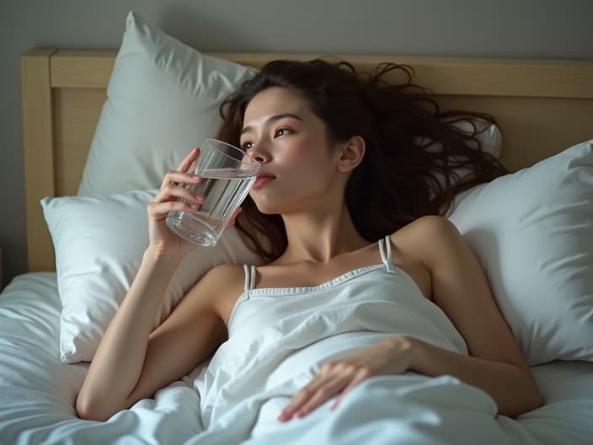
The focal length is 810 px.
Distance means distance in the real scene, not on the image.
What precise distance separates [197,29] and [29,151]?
0.57 metres

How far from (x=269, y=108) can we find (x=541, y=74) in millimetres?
808

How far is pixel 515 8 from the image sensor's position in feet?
7.21

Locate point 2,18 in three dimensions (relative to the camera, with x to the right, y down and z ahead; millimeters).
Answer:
(-815, -567, 2244)

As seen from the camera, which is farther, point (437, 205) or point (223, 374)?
point (437, 205)

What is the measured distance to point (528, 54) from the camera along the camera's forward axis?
223cm

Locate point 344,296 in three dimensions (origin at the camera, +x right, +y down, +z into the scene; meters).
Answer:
(0.09, 0.14, 1.57)

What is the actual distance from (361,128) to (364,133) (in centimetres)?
2

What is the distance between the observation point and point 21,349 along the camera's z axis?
5.37 ft

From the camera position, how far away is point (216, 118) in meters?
2.01

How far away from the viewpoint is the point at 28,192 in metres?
2.23

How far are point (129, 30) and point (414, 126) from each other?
766 millimetres

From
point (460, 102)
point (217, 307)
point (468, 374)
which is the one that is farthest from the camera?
point (460, 102)

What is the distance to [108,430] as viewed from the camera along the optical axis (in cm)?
139

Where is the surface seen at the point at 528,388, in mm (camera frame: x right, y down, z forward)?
(436, 312, 1518)

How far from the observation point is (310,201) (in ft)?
5.76

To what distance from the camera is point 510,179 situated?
73.1 inches

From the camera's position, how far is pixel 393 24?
2.22 m

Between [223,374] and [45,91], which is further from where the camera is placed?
[45,91]

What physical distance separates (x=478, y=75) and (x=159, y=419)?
4.06ft

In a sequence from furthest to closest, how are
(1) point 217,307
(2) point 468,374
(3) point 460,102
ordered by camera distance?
(3) point 460,102
(1) point 217,307
(2) point 468,374

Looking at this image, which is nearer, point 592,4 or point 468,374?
point 468,374

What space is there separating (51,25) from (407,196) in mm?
1102
